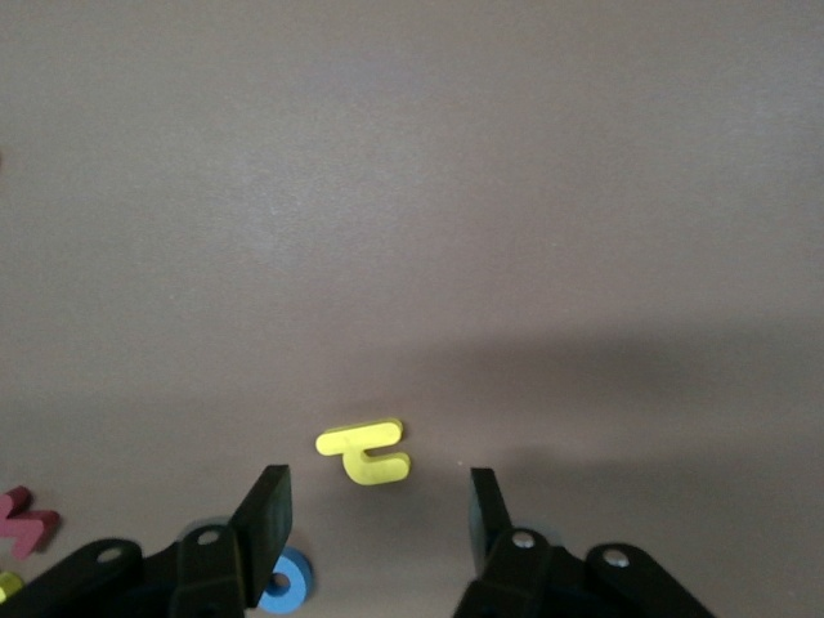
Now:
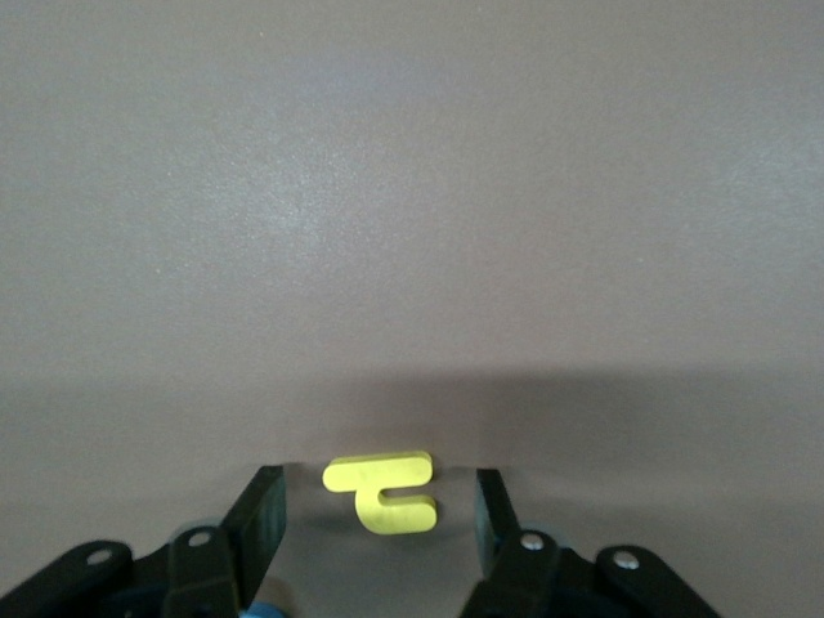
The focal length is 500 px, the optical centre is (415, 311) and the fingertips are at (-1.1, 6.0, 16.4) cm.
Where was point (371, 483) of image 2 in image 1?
[354, 446]
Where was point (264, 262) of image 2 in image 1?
[263, 261]
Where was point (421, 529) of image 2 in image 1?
[397, 479]
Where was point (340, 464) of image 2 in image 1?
[329, 433]
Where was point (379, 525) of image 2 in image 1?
[363, 478]
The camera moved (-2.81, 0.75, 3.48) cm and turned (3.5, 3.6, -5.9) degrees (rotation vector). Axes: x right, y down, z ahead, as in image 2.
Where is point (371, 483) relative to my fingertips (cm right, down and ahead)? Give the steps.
Same point in image 1: (354, 446)
Lens distortion: small
With the camera's turn undone = (354, 446) rotated by (-3.5, -3.6, 5.9) degrees = (305, 472)
Parallax in x = 305 - 371 = -66 px
Pixels from centre = 305 - 415 = -110 px
Depth = (focal length * move right - pixels from centre * move ahead) / parallax = (500 * (-2.81) - (-110) * 3.48) / (-66) = (-1405 - (-382.8)) / (-66) = -1022.2 / (-66) = 15.5 cm
Right of the camera = (x - centre x) * depth / focal length = (371 - 415) * 15.5 / 500 = -1.4 cm
Down from the camera = (y - centre y) * depth / focal length = (483 - 311) * 15.5 / 500 = 5.3 cm
Offset = (right, down, depth) - fingertips = (-1.4, 5.3, 15.5) - (-1.1, 6.0, 16.4) = (-0.3, -0.7, -0.9) cm
Would closing now pinch that exact spot? yes
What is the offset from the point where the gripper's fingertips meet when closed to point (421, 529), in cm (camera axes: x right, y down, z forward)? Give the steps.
Same point in image 1: (397, 479)
Lens distortion: small
With the camera's turn undone = (397, 479) rotated by (-3.5, -3.6, 5.9) degrees = (345, 510)
Parallax in x = 345 - 421 = -76 px
Pixels from centre = 345 - 415 = -70 px
Depth = (focal length * move right - pixels from centre * move ahead) / parallax = (500 * (-2.81) - (-70) * 3.48) / (-76) = (-1405 - (-243.6)) / (-76) = -1161.4 / (-76) = 15.3 cm
Right of the camera = (x - centre x) * depth / focal length = (421 - 415) * 15.3 / 500 = 0.2 cm
Down from the camera = (y - centre y) * depth / focal length = (529 - 311) * 15.3 / 500 = 6.7 cm
Offset = (right, down, depth) - fingertips = (0.2, 6.7, 15.3) - (-1.1, 6.0, 16.4) = (1.3, 0.7, -1.1) cm
Would closing now pinch that exact spot? yes
